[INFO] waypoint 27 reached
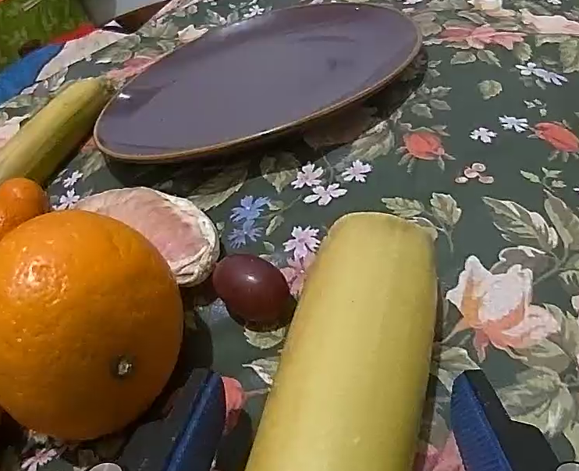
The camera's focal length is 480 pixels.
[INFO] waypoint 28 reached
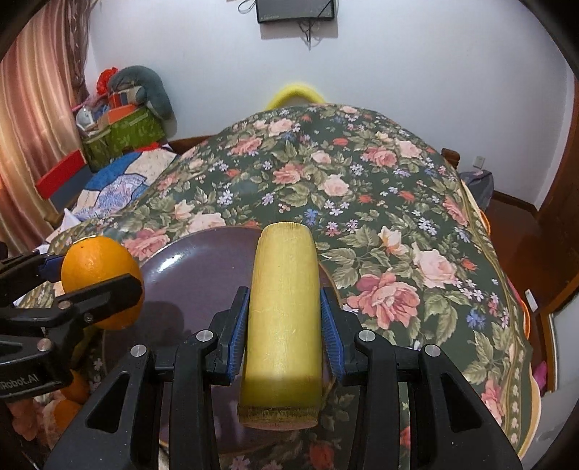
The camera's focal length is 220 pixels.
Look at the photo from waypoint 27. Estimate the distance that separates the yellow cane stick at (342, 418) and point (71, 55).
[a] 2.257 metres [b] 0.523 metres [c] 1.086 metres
[c] 1.086 metres
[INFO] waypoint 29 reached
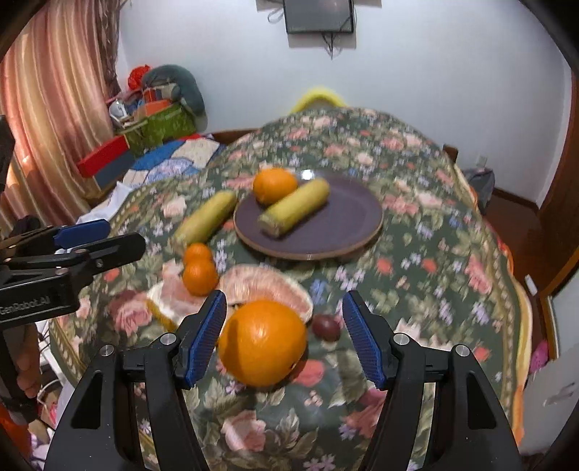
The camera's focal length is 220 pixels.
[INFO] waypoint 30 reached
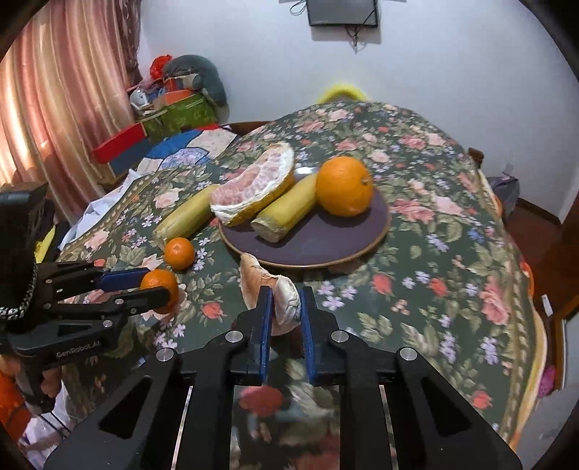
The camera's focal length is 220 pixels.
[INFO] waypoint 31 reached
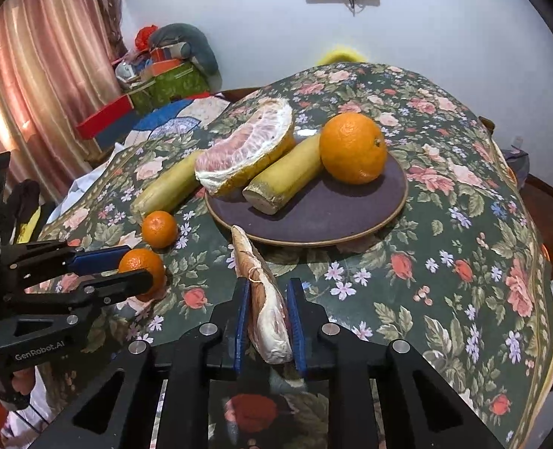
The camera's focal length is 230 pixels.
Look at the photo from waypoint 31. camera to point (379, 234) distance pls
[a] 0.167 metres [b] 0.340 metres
[a] 0.167 metres
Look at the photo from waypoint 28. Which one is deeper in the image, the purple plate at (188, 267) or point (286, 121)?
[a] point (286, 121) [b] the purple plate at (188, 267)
[a] point (286, 121)
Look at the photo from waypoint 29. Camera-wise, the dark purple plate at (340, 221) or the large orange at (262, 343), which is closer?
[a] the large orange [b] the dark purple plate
[a] the large orange
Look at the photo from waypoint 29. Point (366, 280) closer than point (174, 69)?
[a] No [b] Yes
[b] Yes
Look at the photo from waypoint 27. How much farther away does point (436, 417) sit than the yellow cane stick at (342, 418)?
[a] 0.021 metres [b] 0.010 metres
[a] 0.021 metres
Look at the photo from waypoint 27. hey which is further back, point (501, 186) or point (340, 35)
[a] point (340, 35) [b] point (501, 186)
[a] point (340, 35)
